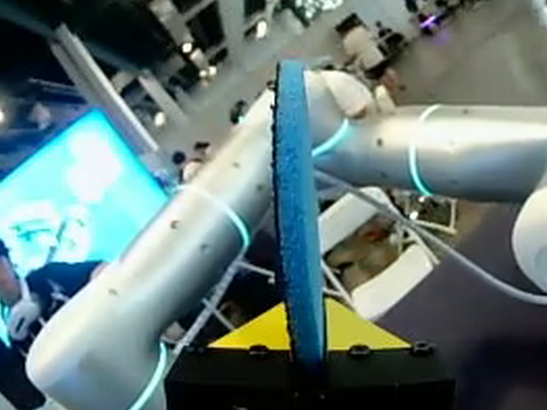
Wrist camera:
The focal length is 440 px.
please estimate depth for the spot at pixel <75, 17>

5.84 metres

please estimate depth for the spot at pixel <514, 325>

0.69 metres

please estimate depth for the spot at pixel <73, 63>

6.00 metres

please estimate depth for the spot at pixel <381, 40>

6.85 metres

please estimate depth for the spot at pixel <471, 338>

0.76 metres

please estimate depth for the spot at pixel <102, 167>

1.85 metres

